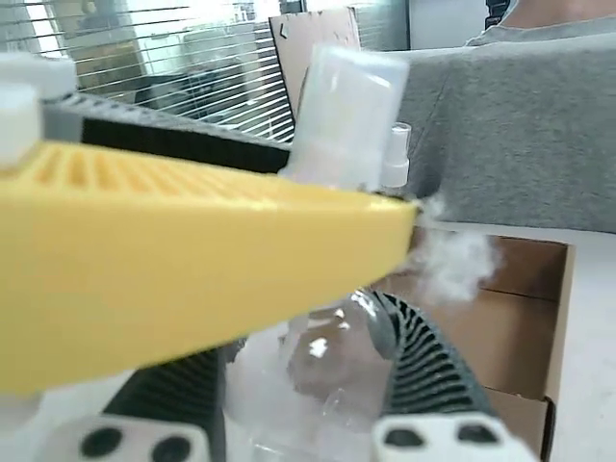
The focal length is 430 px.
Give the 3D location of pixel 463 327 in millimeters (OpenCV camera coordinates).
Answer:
(131, 85, 385)

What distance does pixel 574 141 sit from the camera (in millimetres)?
391

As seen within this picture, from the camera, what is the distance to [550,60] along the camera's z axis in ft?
1.22

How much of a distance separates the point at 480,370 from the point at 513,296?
3.69 inches

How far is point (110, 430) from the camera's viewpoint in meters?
0.07

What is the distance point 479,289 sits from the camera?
414mm

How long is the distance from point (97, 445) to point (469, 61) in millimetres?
431

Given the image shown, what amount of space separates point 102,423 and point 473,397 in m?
0.07

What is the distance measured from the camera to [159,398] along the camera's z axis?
3.21 inches

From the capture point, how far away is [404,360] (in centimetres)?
9.5

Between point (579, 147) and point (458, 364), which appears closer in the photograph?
point (458, 364)

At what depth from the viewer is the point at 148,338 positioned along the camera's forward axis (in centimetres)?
5.9

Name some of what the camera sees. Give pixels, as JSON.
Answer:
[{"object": "clear bottle", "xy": [289, 395]}]

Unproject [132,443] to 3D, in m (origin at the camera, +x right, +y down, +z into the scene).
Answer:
(-0.028, 0.033, 0.067)

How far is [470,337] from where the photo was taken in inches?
14.70

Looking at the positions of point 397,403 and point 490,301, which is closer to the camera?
point 397,403

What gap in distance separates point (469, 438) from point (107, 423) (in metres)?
0.06
